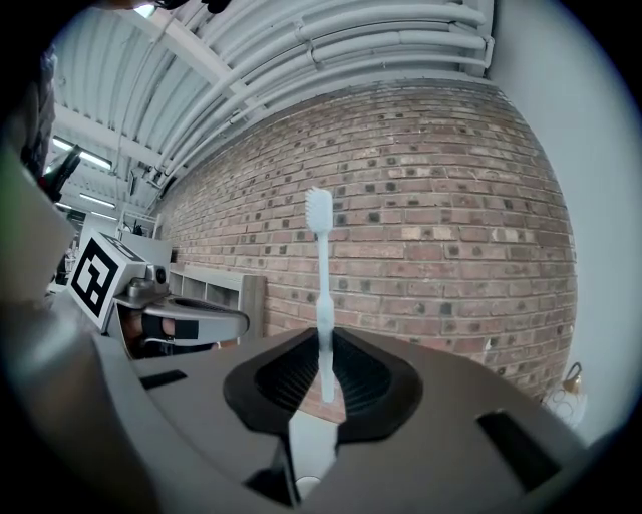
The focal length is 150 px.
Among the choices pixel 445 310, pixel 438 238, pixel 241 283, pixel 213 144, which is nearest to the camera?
pixel 445 310

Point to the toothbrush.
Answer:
[322,291]

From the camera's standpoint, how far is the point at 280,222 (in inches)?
26.20

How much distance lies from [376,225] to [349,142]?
1.432 feet

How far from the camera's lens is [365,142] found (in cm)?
57.2

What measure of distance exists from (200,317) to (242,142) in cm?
146.3

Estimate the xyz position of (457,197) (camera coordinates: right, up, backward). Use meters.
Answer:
(0.460, 0.205, -0.409)

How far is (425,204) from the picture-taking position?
17.71 inches

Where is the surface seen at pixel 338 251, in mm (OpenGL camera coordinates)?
(50, 18, -539)

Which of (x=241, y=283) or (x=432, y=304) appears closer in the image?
(x=432, y=304)

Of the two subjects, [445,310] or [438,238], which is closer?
[445,310]

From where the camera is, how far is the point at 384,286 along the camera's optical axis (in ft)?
1.522

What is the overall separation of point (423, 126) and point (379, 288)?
0.725 meters

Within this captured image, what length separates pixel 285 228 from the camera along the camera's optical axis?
0.648 m

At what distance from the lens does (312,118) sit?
73.2 cm

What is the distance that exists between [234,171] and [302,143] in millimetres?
582

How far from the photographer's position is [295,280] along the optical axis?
58.9 cm

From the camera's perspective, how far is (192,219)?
1112 mm
